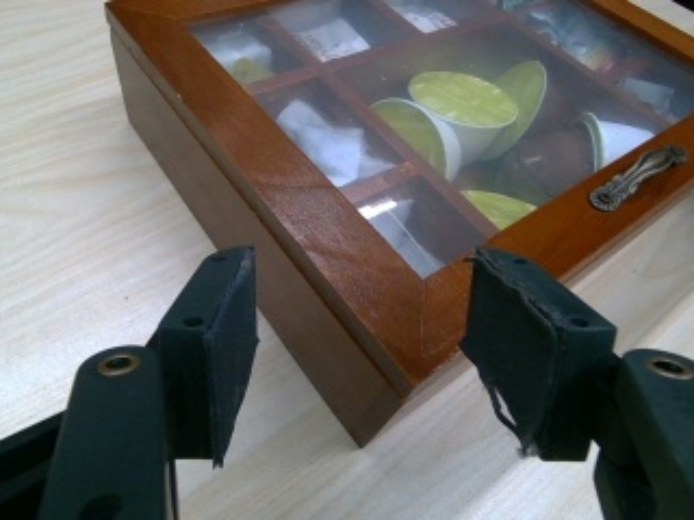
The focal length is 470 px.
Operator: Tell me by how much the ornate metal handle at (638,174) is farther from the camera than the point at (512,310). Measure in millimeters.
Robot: About 91 millimetres
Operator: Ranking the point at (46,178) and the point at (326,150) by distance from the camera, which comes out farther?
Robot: The point at (46,178)
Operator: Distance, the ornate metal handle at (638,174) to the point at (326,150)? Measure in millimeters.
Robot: About 113 millimetres
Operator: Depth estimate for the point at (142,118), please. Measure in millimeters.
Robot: About 210 millimetres
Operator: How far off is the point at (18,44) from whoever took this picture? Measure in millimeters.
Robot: About 254 millimetres
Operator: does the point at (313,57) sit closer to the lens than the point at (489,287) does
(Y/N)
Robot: N
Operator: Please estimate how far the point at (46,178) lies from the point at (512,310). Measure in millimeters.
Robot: About 208 millimetres
